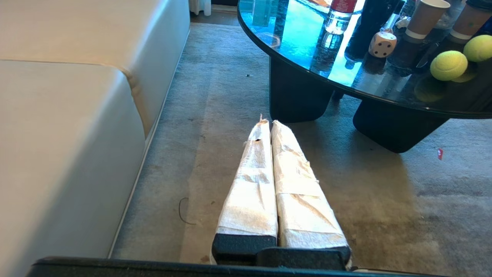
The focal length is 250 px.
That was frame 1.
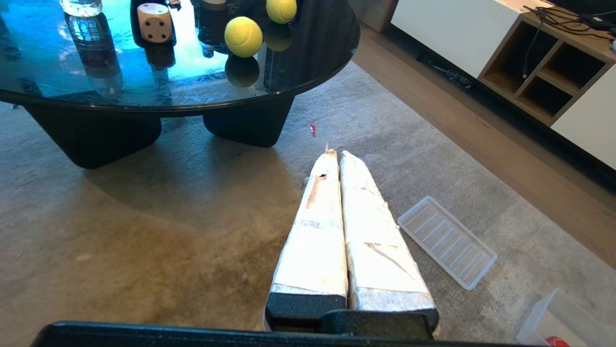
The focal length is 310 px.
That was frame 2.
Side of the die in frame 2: left.
